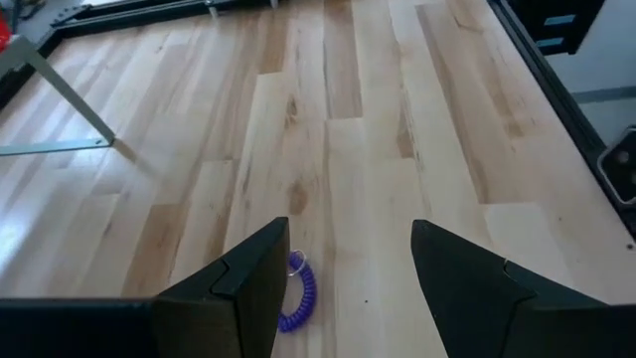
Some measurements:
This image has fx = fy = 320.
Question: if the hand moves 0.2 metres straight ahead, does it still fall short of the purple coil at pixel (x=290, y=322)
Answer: Nope

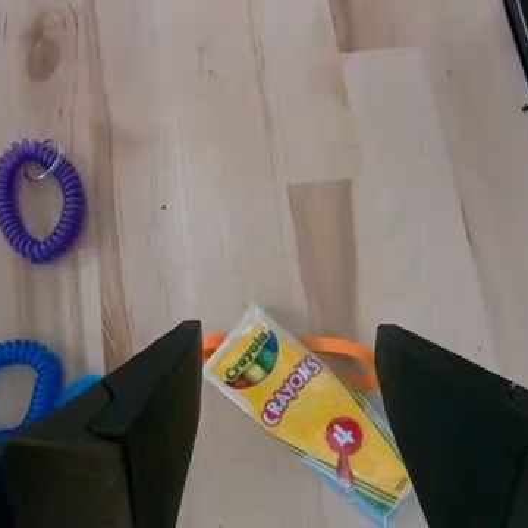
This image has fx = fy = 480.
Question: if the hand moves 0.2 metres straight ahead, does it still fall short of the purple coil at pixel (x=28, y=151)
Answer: Nope

